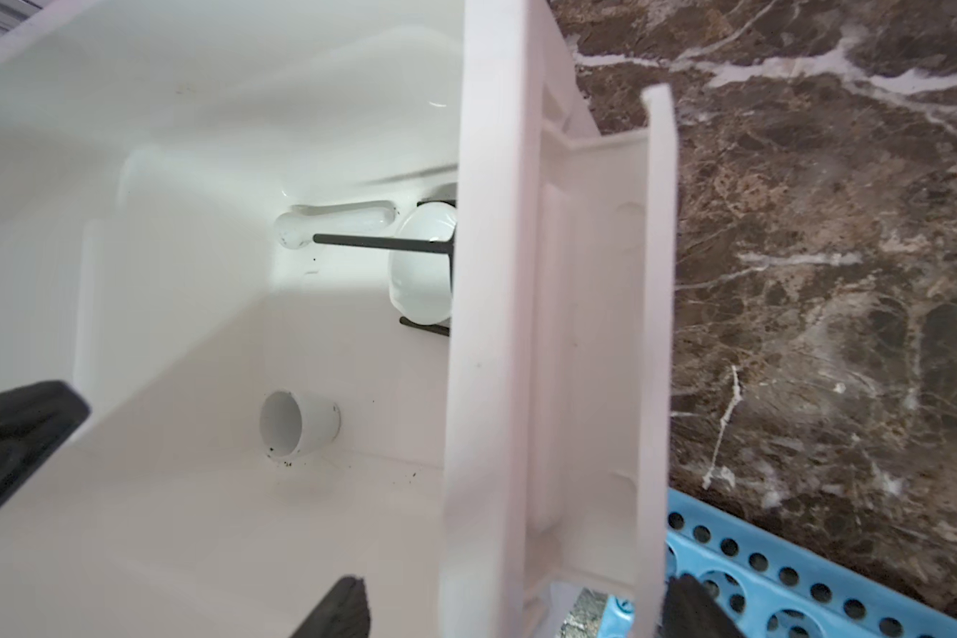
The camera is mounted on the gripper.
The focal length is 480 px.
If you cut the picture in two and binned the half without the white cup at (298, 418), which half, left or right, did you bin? right
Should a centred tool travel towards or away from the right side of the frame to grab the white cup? away from
